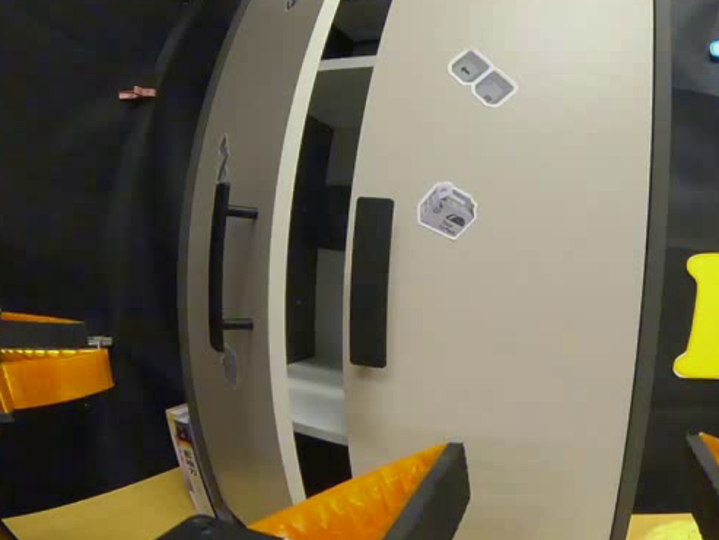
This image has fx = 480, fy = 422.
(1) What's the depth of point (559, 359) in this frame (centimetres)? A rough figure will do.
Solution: 31 cm from the camera.
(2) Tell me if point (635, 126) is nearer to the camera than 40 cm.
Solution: Yep.
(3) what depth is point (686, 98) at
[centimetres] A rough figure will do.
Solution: It's 73 cm away.
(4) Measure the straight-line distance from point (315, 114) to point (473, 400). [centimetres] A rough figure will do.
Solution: Estimated: 56 cm.
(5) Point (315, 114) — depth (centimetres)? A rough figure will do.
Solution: Approximately 71 cm.
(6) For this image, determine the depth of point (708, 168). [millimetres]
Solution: Approximately 717 mm.
